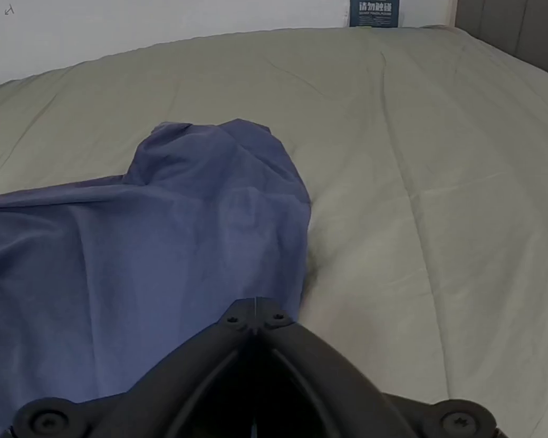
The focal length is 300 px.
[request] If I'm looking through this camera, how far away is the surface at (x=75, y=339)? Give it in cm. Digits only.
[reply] 19.7
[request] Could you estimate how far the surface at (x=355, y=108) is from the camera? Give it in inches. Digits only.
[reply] 15.7
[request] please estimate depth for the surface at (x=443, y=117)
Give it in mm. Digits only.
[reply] 373
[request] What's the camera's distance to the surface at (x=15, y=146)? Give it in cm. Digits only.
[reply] 40.5
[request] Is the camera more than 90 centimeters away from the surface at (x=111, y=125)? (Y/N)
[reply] N.
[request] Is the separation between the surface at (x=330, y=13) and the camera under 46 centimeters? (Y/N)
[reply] N.
